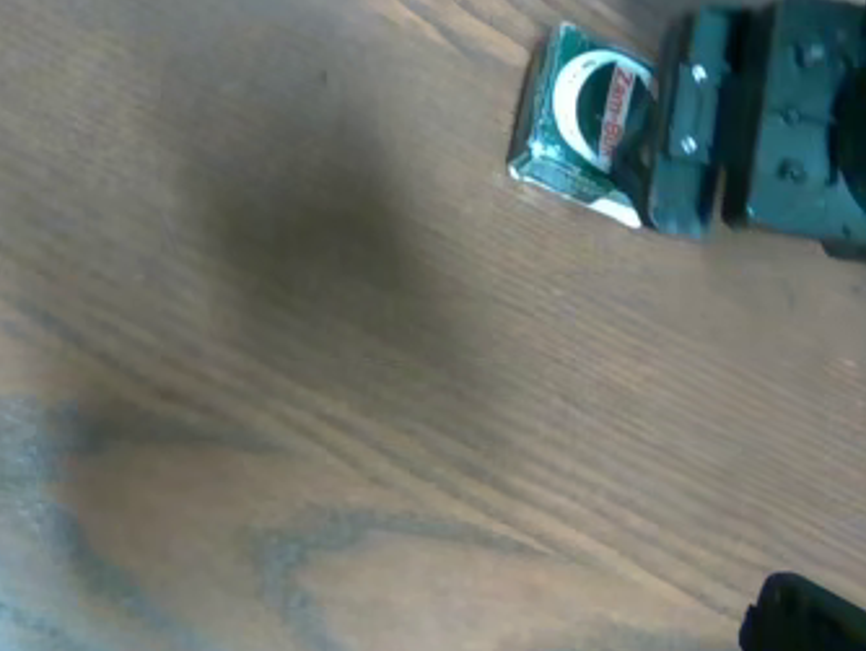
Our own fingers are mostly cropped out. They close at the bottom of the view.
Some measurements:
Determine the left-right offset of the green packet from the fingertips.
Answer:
Right 3.8 inches.
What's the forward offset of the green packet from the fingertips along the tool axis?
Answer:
About 10.0 inches.
